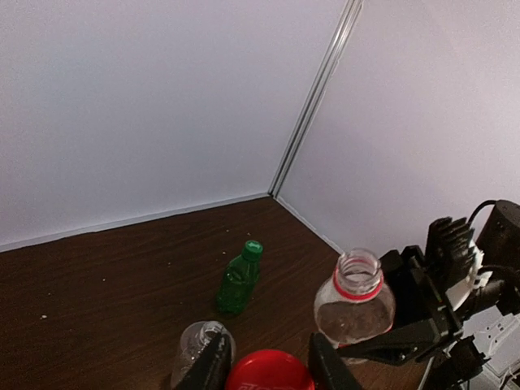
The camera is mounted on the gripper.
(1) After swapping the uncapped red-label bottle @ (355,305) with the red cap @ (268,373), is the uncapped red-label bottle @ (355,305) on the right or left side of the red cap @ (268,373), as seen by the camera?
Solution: Left
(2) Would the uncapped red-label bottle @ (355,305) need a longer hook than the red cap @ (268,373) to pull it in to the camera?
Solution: Yes
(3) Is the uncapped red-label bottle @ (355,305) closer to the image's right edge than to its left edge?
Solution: Yes
